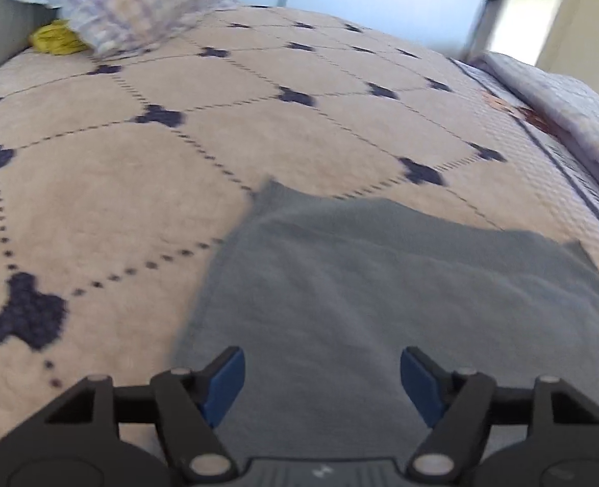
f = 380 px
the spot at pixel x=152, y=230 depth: 28 centimetres.
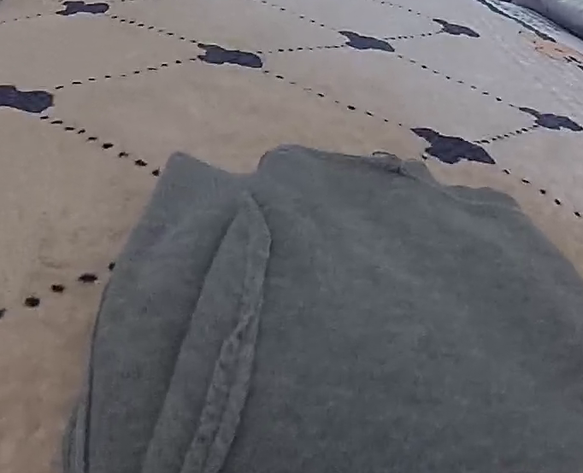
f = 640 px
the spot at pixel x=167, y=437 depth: 16 centimetres.
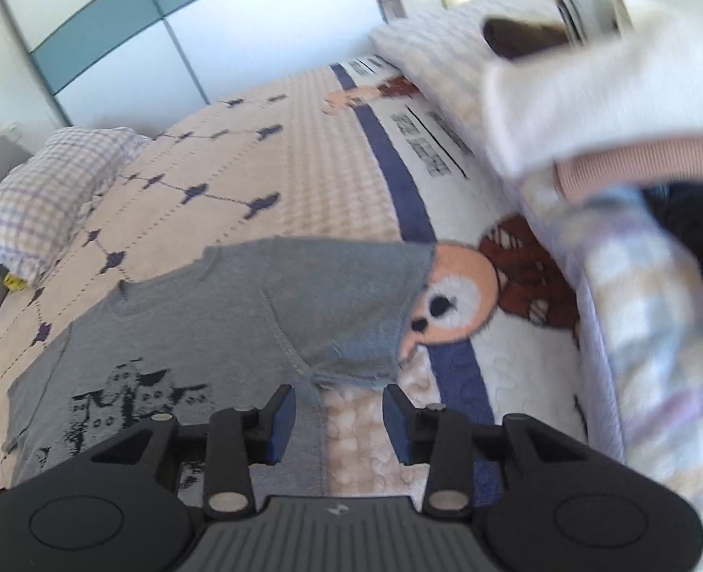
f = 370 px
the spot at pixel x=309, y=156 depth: 60 centimetres.
